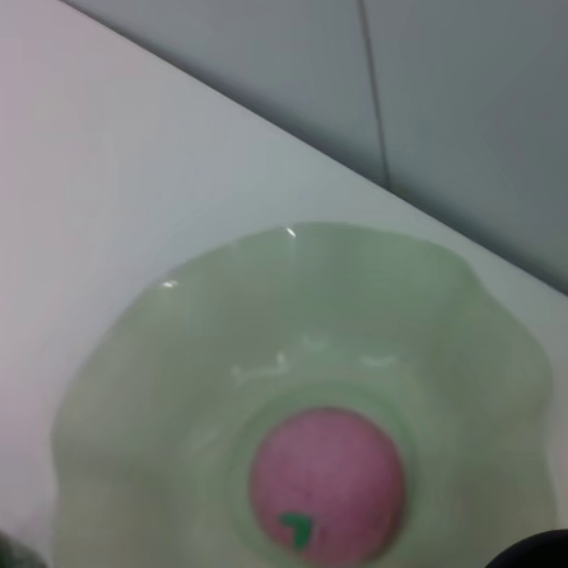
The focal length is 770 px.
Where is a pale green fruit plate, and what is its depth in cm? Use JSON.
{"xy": [373, 322], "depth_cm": 39.3}
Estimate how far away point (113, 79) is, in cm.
54.2
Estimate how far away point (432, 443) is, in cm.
37.0
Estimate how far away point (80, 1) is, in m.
0.581
